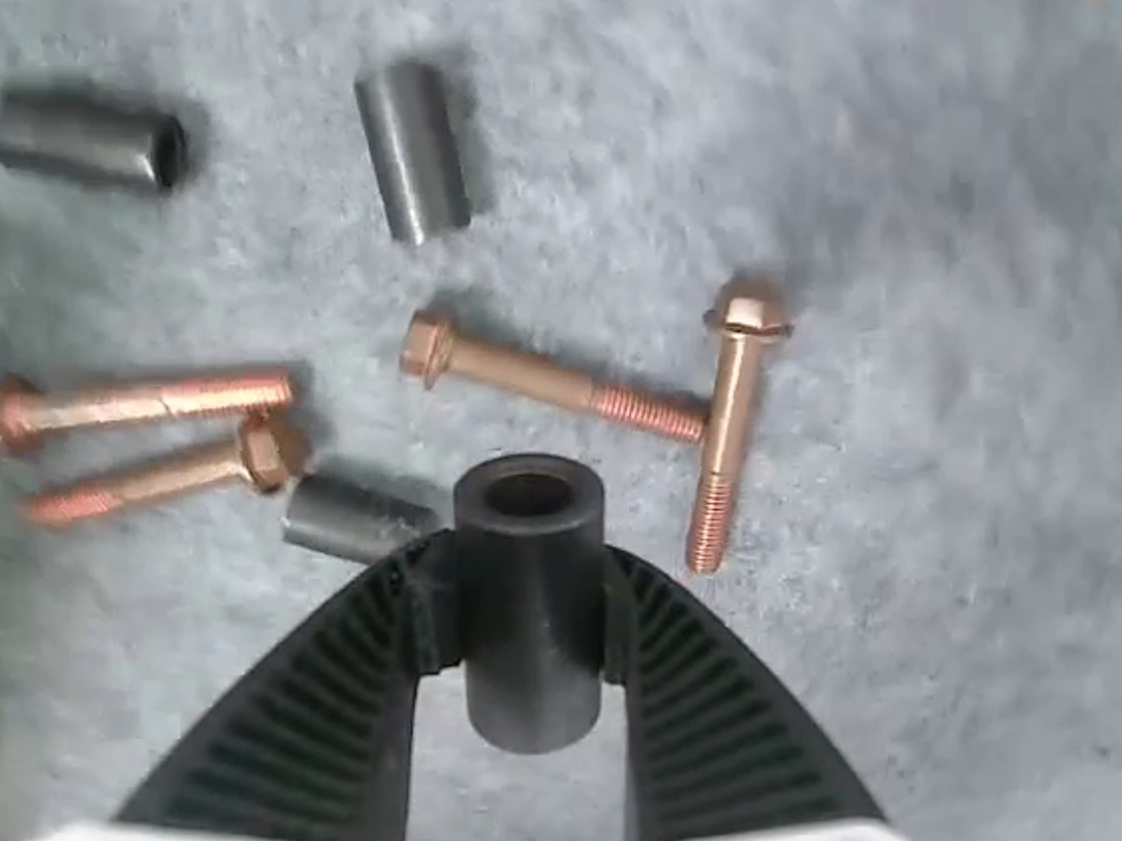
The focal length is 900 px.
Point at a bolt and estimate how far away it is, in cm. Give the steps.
Position in the image: (433, 349)
Edges: (406, 342), (691, 442)
Size in pixels = sqrt((691 - 406)^2 + (442 - 342)^2) = 302 px
Actual size: about 7.3 cm
Depth = focal length * actual size / size in pixels = 900 * 7.3 / 302 = 21.8 cm
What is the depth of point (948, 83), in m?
0.20
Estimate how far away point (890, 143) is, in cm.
20.4
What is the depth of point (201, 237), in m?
0.21
